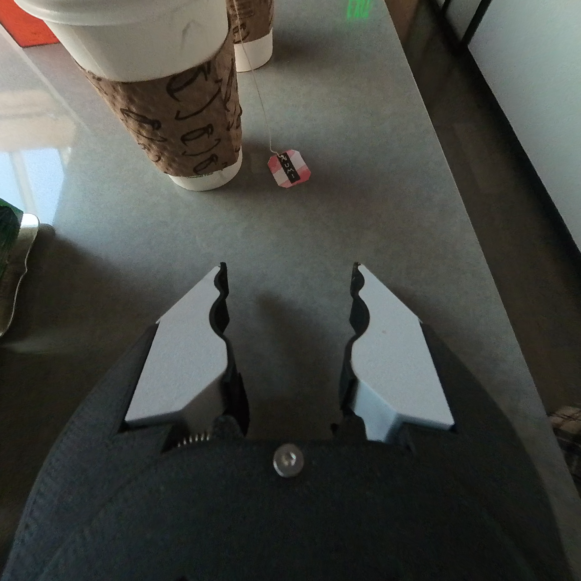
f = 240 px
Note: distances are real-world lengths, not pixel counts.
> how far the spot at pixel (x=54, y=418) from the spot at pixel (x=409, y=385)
That's roughly 18.9 centimetres.
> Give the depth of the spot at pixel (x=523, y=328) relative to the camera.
Around 120.7 centimetres.
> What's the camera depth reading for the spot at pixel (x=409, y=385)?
It's roughly 6.8 centimetres from the lens.
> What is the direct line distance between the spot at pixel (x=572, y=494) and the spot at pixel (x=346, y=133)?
26.9 centimetres
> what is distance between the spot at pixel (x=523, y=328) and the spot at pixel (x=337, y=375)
My estimate is 155.2 centimetres.
